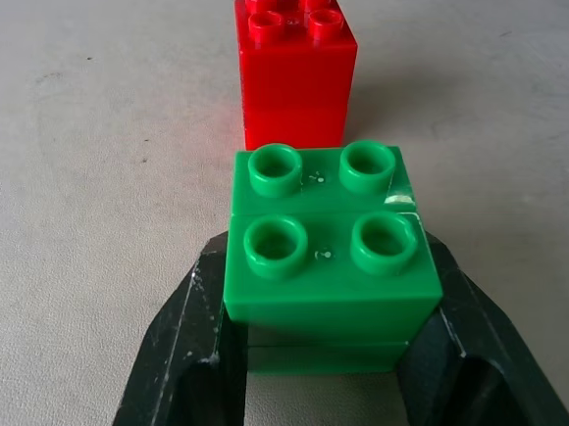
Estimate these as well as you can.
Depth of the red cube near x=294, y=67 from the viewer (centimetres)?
Maybe 10.7 centimetres.
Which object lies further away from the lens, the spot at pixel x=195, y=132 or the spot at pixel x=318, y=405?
The spot at pixel x=195, y=132.
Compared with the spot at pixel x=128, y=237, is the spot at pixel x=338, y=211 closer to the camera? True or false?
True.
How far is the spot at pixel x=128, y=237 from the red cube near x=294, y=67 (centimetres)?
Estimated: 6.9 centimetres.
